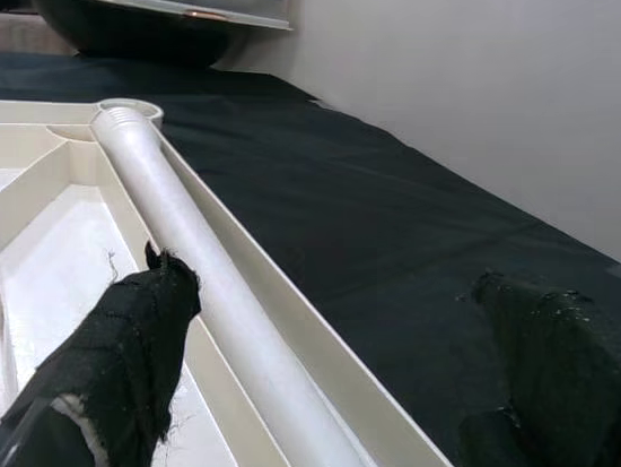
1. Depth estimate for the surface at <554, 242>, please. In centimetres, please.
46.3
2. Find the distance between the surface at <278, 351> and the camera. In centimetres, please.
20.9
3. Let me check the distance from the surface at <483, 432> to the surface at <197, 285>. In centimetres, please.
6.5
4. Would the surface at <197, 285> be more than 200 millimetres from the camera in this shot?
Nope.
